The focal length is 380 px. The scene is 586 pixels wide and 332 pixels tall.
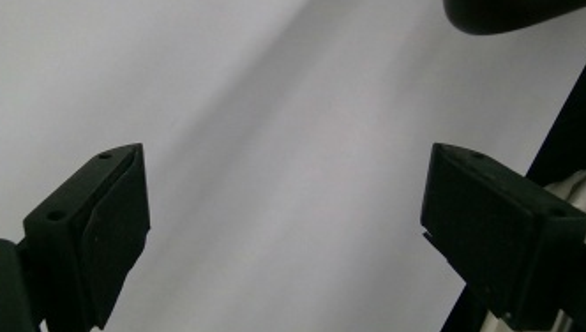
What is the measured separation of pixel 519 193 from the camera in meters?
0.079

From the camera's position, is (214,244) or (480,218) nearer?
(480,218)

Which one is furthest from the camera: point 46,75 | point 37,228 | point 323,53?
point 323,53

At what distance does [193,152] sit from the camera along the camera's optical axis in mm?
220

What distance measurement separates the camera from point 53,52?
0.212m

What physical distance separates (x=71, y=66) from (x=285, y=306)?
18.5 cm

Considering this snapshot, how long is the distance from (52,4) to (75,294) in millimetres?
215

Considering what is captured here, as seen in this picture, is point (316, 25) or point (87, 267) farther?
point (316, 25)

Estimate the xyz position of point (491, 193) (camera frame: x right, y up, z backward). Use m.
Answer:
(0.041, -0.006, -0.082)

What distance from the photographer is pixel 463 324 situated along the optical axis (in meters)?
0.315

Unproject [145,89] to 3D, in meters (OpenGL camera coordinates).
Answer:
(-0.087, 0.045, -0.220)

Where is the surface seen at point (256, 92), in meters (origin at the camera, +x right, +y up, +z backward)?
(-0.023, 0.045, -0.234)

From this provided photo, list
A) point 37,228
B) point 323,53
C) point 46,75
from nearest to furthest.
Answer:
1. point 37,228
2. point 46,75
3. point 323,53

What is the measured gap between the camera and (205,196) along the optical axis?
217 millimetres

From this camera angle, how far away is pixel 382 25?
259mm

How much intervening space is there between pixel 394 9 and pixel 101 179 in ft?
0.784

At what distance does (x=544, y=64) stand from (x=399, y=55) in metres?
0.107

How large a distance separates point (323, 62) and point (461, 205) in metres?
0.174

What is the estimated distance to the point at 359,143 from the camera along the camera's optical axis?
0.795 ft

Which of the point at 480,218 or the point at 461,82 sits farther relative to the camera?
the point at 461,82

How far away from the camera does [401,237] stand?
238mm

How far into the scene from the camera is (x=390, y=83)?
25.3 centimetres

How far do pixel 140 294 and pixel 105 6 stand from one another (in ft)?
0.558
